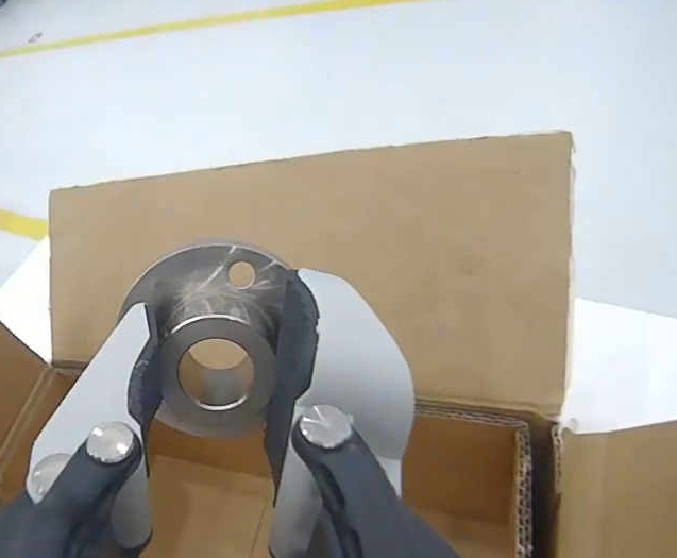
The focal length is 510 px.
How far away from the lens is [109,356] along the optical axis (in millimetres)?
100

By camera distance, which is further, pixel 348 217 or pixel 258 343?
pixel 348 217

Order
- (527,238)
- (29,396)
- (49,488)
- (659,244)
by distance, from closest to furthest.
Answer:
1. (49,488)
2. (527,238)
3. (29,396)
4. (659,244)

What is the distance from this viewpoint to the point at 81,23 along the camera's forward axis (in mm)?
3224

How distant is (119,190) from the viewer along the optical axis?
29.5 cm

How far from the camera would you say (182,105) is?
213.4 centimetres

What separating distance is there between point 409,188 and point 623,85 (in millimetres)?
1590

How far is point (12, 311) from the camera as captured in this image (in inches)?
24.38

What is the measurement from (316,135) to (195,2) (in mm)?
1686

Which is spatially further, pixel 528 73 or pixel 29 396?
pixel 528 73

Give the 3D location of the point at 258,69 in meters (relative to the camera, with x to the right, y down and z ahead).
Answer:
(-0.339, -0.875, 2.143)

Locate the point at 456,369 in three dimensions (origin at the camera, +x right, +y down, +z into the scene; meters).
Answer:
(0.051, 0.040, 0.238)

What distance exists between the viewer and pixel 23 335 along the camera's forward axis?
0.58m

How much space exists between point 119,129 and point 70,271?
2.12 meters

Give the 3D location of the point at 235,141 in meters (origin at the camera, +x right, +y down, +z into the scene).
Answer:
(-0.384, -0.503, 1.858)

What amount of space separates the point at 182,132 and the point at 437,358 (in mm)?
1982

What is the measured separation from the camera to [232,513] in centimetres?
37.9

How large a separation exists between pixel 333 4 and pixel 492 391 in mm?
2444

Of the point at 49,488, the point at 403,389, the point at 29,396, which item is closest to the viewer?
the point at 49,488

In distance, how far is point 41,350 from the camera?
21.96 inches

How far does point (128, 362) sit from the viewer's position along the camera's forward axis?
99mm

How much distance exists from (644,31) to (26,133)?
2604mm

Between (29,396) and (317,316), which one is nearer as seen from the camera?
(317,316)
